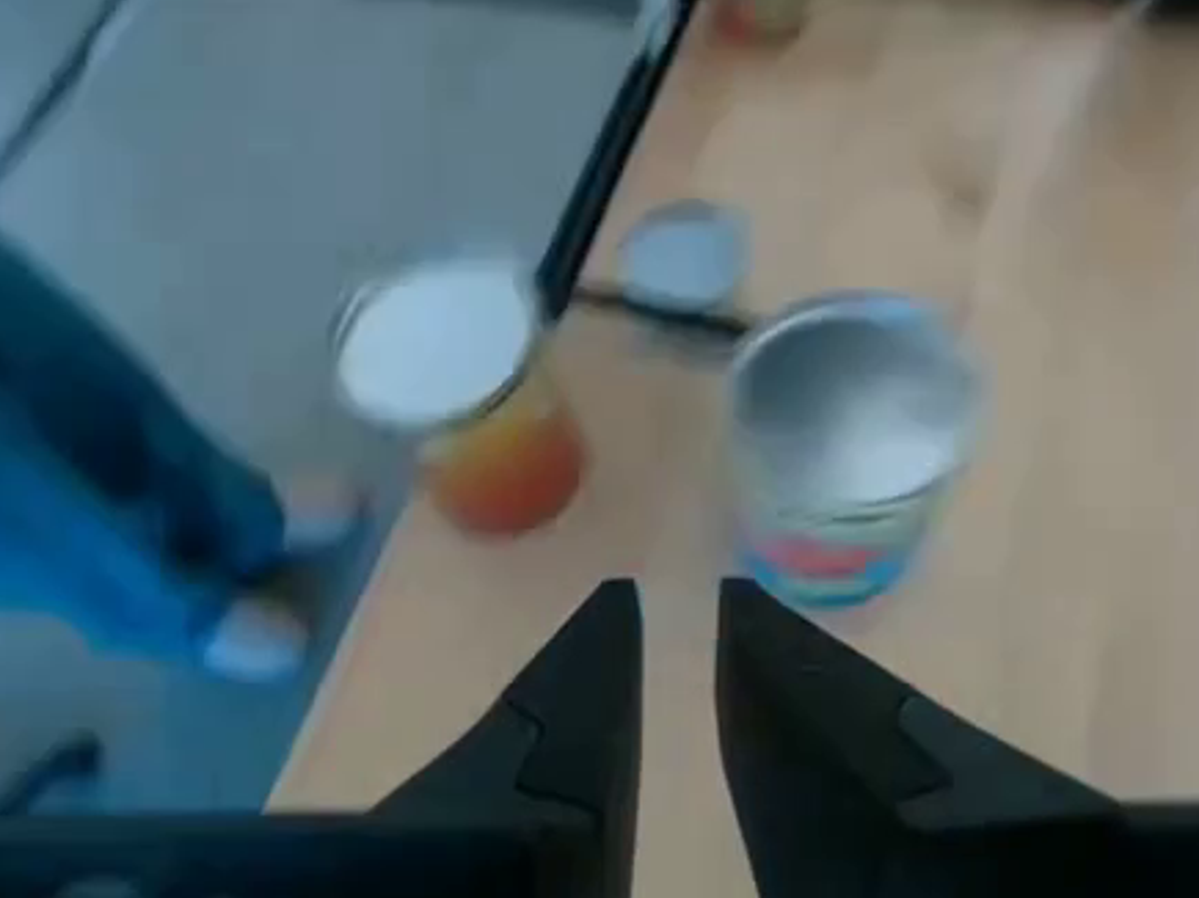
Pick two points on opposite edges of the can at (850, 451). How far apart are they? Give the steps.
Physical span: about 6.3 cm
Edges: (729, 451), (963, 451)
Span in the image = 963 - 729 = 234 px
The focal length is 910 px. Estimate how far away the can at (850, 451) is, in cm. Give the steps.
Depth = focal length * physical span / span in the image = 910 * 6.3 / 234 = 24.5 cm
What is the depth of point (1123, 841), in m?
0.037
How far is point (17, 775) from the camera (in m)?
1.385
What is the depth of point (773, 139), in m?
0.611
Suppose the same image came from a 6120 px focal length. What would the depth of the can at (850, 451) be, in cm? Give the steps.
Depth = focal length * physical span / span in the image = 6120 * 6.3 / 234 = 164.8 cm
